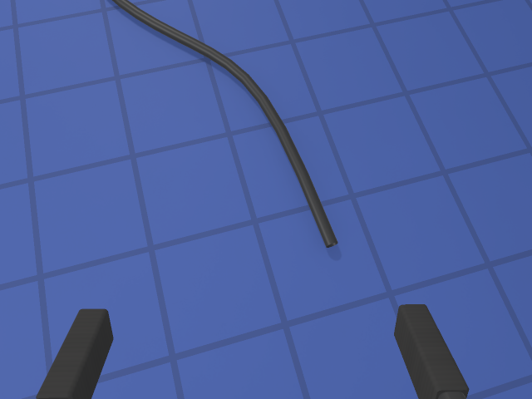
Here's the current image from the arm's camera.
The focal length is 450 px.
What depth would a depth sensor at the camera report for the spot at <279, 110>? (Unit: mm) A rough figure will do. Just the number. -> 215
Is the spot at <28, 344> positioned less than 200 millimeters from the arm's fingertips? -> Yes
Q: in the gripper's own frame, how should the end effector translate to align with the spot at <279, 110>? (Unit: mm) A rough figure will do. -> 13 to the right, 21 up
Sideways adjustment for the spot at <396, 149>? (Unit: mm) A rough figure will do. -> 66 to the right
I'm the arm. In my wrist camera, how far is the spot at <396, 149> above or below where I'm pointing? (Unit: mm) A rough figure will do. -> 7 up
How far is the spot at <396, 149> from where the picture was taken? (Unit: mm) A rough figure will do. Just the number. -> 209
